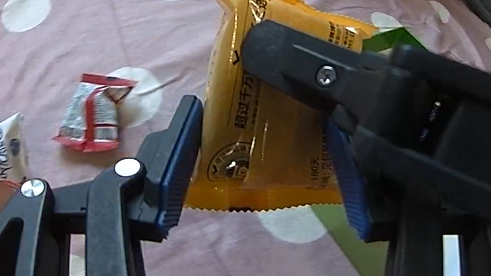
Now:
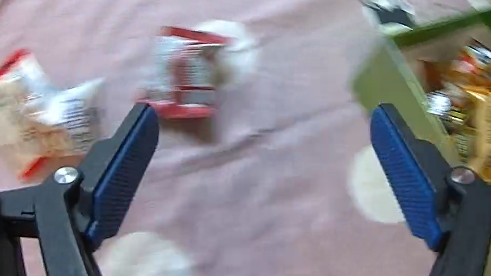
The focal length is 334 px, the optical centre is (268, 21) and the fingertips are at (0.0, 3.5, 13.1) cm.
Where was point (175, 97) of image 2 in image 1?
[88, 134]
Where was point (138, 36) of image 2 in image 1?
[57, 83]
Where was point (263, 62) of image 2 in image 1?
[166, 102]
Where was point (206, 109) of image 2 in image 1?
[111, 144]
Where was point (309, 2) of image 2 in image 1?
[212, 47]
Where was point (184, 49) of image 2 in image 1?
[97, 92]
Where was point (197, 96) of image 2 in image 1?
[104, 132]
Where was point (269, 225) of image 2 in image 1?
[177, 247]
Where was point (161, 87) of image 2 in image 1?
[77, 126]
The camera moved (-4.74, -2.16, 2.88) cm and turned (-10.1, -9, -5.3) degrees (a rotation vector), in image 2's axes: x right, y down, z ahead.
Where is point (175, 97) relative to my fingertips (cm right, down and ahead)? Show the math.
Same point in image 1: (88, 134)
Lens distortion: too large to triangulate
Depth by eye ≈ 24.7 cm
Right of the camera ≈ -7.2 cm
Down from the camera ≈ 5.9 cm
Offset = (right, down, depth) − fingertips = (-7.2, 5.9, 24.7) − (0.0, 3.5, 13.1) = (-7.2, 2.4, 11.6) cm
Between the fingers? no
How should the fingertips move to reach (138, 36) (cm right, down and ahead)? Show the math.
Same point in image 1: (57, 83)
Lens distortion: too large to triangulate
Depth by eye ≈ 28.5 cm
Right of the camera ≈ -11.8 cm
Down from the camera ≈ 1.4 cm
Offset = (right, down, depth) − fingertips = (-11.8, 1.4, 28.5) − (0.0, 3.5, 13.1) = (-11.8, -2.1, 15.4) cm
Between the fingers? no
